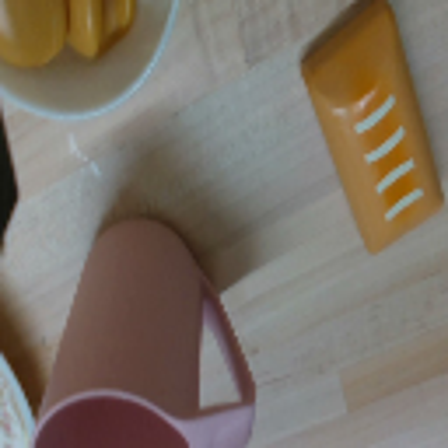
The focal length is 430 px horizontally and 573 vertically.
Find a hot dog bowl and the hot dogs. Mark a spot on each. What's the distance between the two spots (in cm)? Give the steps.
Hot dog bowl: at (78, 61), depth ≈ 19.8 cm
Hot dogs: at (78, 26), depth ≈ 19.2 cm
Difference across the image ≈ 1.0 cm
Depth difference = 19.8 - 19.2 = 0.6 cm
Straight-line distance = √(difference across the image² + depth difference²) = √(1.0² + 0.6²) = 1.2 cm
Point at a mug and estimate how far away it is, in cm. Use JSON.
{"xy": [141, 341], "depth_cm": 19.2}
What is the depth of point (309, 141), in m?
0.24
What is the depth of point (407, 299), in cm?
28.1
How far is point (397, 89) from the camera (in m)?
0.22
